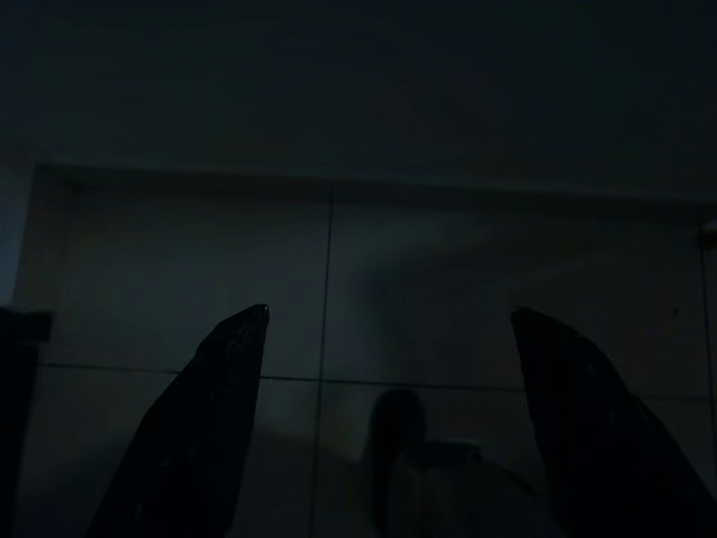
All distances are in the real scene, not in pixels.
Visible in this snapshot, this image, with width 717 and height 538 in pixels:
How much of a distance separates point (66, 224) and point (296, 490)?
448 millimetres

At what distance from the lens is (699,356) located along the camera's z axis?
1.994ft

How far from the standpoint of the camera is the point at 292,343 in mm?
586

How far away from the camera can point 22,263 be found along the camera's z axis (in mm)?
532

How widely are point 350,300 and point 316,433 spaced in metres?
0.171

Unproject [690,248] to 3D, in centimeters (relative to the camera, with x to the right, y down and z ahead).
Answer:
(46.4, -2.8, 64.0)

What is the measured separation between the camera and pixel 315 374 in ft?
1.901

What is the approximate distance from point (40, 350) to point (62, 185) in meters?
0.209

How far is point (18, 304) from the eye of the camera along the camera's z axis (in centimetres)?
53.1

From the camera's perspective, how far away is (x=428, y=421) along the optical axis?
22.46 inches

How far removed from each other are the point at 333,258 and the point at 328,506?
306 mm

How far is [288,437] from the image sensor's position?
56.2 centimetres

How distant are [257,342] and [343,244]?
1.689 feet

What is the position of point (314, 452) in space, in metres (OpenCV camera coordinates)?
(-0.060, 0.227, 0.560)

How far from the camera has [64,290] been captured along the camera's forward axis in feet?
1.904

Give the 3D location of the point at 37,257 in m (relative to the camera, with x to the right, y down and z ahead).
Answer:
(-0.395, -0.013, 0.550)

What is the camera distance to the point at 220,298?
1.949 ft

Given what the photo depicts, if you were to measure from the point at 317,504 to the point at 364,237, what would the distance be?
0.339 m
